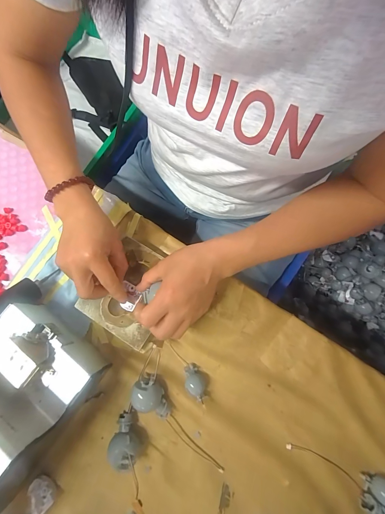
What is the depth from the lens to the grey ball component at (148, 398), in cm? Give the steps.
Edge pixels: (148, 373), (148, 413)
Actual span parallel to the image plane ~ 4.9 cm
Span in the image = 413 - 373 = 40 px
Focal length ~ 270 px
Depth = focal length * actual span / span in the image = 270 * 4.9 / 40 = 33.1 cm
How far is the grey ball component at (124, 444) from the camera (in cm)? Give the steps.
Edge pixels: (134, 414), (114, 469)
Actual span parallel to the image plane ~ 6.7 cm
Span in the image = sqrt((134 - 114)**2 + (469 - 414)**2) = 59 px
Depth = focal length * actual span / span in the image = 270 * 6.7 / 59 = 30.7 cm
